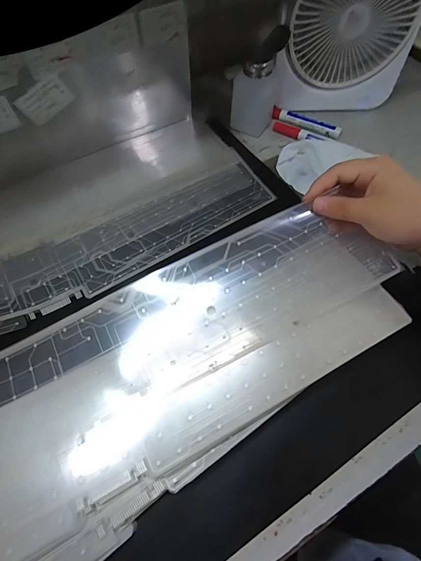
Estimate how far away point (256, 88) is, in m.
0.420
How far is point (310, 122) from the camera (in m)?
0.489
